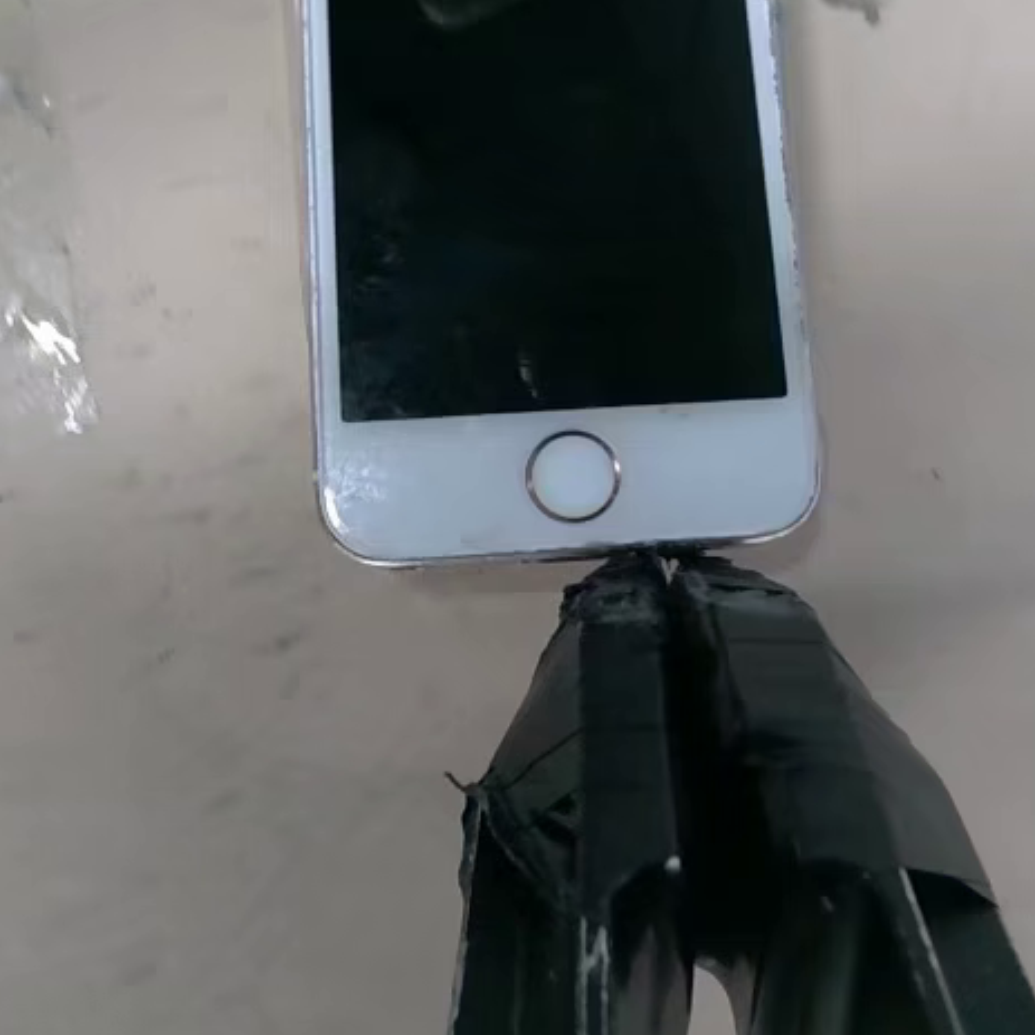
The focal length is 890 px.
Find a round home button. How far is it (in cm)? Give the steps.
Pixel: (575, 479)
Edges: (526, 476), (620, 476)
Span in the image = 620 - 526 = 94 px
Real span ≈ 1.0 cm
Depth = focal length · real span / span in the image = 890 · 1.0 / 94 = 9.5 cm
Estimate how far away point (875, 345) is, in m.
0.111
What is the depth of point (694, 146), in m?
0.102
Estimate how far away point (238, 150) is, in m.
0.109
